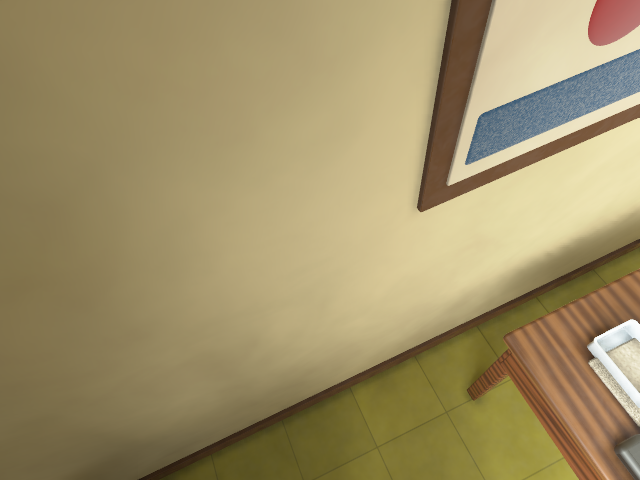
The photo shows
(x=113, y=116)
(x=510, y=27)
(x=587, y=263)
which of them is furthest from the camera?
(x=587, y=263)

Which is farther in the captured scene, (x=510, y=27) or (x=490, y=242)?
(x=490, y=242)

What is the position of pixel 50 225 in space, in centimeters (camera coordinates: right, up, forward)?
(-34.3, 1.8, 52.0)

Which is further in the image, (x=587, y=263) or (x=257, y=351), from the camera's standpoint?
(x=587, y=263)

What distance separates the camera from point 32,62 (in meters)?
0.370

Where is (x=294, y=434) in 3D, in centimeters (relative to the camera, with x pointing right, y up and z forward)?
(-11.7, -88.9, 186.8)

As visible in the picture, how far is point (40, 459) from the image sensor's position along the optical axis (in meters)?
1.123

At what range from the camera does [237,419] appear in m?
1.643

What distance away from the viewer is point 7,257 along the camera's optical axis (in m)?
0.532

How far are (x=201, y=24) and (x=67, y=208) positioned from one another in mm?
284

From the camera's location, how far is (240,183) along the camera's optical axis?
60.0 centimetres

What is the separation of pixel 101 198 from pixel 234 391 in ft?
3.264

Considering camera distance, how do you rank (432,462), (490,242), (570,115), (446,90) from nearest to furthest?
(446,90), (570,115), (490,242), (432,462)

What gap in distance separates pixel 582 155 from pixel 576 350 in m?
0.594

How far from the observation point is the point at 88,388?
0.911 m

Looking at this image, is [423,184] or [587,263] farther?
[587,263]

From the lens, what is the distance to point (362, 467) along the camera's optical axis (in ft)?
5.816

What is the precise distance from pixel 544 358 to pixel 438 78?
99.6 cm

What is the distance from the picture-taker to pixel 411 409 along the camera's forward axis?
1.871 metres

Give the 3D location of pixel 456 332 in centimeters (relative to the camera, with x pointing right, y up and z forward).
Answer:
(65.1, -44.1, 195.1)

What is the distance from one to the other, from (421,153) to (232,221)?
35.1 cm

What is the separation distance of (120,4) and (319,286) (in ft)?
2.364

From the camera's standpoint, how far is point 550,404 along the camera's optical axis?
3.854ft
